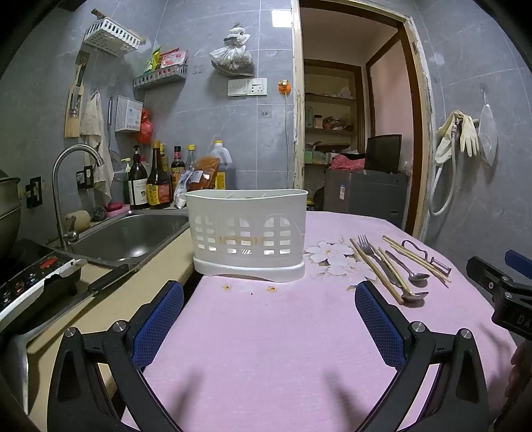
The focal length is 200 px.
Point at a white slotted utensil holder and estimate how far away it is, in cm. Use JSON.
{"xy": [248, 233], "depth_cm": 28.1}
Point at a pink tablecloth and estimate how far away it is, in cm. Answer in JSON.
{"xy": [266, 332], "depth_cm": 19.8}
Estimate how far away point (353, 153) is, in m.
1.90
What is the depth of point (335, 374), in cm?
14.0
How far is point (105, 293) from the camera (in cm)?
22.0
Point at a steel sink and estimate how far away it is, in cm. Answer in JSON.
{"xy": [130, 233], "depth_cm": 63.9}
